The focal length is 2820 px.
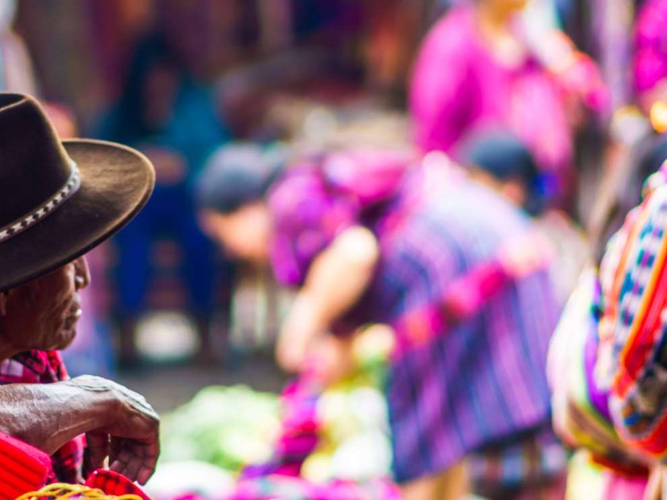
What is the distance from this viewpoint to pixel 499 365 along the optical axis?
30.3 ft

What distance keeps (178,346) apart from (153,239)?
1.59 meters

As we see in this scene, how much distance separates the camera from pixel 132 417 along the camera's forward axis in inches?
151

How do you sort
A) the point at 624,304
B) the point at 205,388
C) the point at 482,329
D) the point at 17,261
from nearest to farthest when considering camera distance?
the point at 17,261, the point at 624,304, the point at 482,329, the point at 205,388

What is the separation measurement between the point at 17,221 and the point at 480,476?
602cm

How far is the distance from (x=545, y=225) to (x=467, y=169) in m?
1.82

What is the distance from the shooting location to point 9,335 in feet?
12.7

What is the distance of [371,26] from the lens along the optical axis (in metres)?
20.2

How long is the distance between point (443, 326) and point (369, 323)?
26 centimetres

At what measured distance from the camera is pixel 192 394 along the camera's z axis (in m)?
16.0

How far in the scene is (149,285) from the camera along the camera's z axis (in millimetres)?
17756

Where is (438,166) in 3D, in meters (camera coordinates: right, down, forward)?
(0.36, -0.29, 9.67)

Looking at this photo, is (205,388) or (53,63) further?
(53,63)

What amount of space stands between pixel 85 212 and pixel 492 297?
544 centimetres

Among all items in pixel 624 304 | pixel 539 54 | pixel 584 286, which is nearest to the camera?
pixel 624 304

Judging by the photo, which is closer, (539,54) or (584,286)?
(584,286)

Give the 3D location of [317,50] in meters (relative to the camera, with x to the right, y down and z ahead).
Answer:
(-0.12, -1.45, 20.50)

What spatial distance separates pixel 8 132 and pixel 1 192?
0.08 meters

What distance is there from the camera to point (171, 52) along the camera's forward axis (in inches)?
729

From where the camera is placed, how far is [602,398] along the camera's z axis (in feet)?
17.1

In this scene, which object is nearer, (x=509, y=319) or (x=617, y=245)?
(x=617, y=245)

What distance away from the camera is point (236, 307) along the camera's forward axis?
19685mm

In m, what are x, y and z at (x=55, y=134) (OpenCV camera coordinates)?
(-0.38, -0.16, 3.90)
